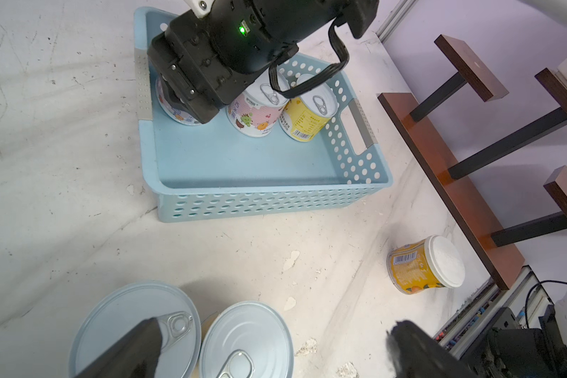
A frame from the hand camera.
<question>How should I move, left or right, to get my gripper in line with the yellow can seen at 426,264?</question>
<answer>right</answer>
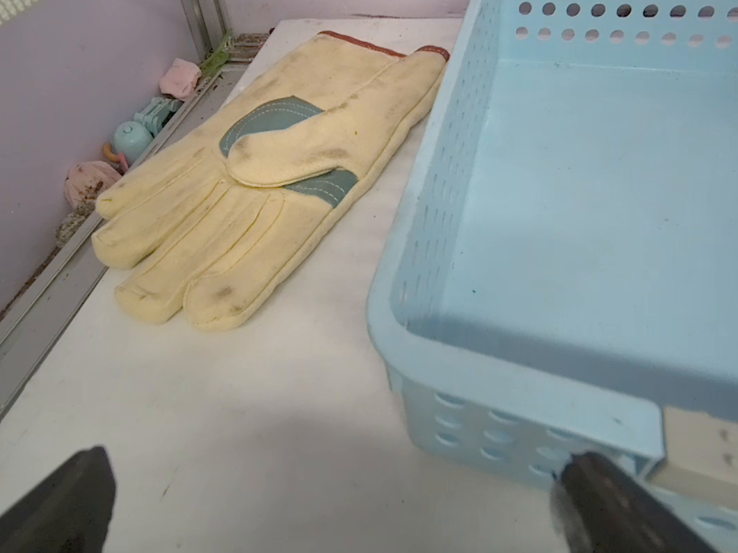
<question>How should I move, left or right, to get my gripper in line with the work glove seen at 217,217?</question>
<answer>left</answer>
